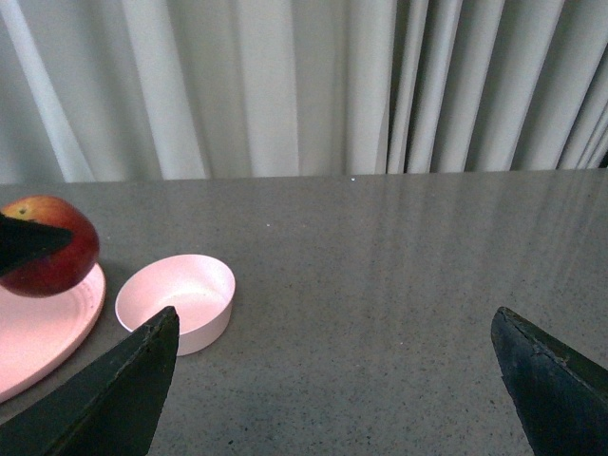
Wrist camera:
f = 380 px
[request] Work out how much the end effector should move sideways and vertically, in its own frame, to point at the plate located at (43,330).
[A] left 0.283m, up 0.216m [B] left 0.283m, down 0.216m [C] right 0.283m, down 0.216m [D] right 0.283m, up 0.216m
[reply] B
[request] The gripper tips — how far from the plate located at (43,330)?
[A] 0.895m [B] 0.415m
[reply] B
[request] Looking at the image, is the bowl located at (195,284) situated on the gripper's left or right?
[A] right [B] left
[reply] B
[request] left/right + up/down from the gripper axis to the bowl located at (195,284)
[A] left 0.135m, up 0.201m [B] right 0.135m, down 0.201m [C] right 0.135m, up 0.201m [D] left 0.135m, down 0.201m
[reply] D
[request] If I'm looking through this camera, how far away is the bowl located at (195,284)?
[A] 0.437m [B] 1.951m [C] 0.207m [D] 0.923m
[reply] A
